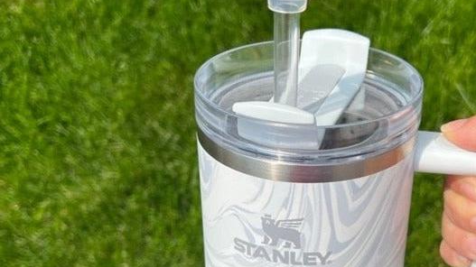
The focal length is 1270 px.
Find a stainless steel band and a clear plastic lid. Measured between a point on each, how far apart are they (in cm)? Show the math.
Stainless steel band: pixel (303, 170), depth: about 52.7 cm
Clear plastic lid: pixel (340, 141), depth: about 53.5 cm
Difference across the image: about 2.0 cm
Depth difference = 53.5 - 52.7 = 0.8 cm
Straight-line distance = sqrt(difference across the image^2 + depth difference^2) = sqrt(2.0^2 + 0.8^2) = 2.2 cm
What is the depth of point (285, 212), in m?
0.534
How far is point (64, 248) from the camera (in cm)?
78.4
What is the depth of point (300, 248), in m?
0.540
